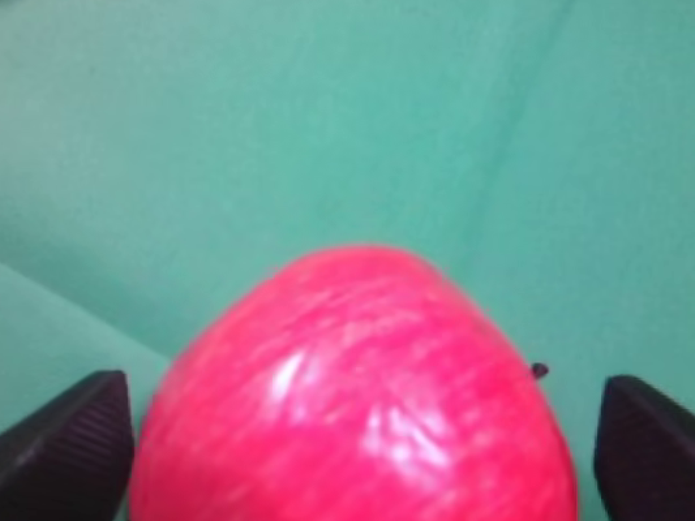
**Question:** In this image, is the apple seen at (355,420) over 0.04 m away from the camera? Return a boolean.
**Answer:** True

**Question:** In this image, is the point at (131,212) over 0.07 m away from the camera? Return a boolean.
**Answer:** True

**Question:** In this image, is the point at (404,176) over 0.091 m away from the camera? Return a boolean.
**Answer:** True

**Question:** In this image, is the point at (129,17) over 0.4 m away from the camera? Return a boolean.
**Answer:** False

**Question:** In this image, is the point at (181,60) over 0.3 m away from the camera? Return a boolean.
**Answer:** False

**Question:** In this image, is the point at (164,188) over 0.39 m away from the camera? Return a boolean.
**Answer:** False

